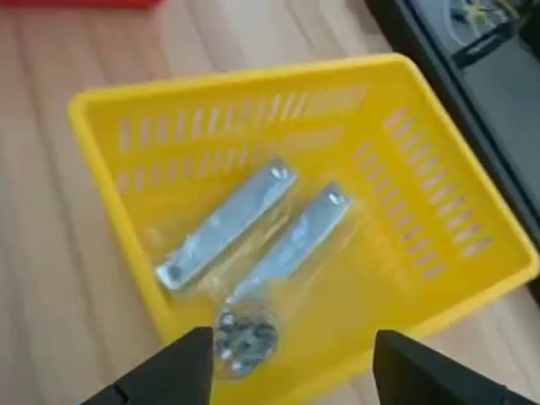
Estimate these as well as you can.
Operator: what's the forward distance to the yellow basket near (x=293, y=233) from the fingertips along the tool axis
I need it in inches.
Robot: Approximately 4.0 inches
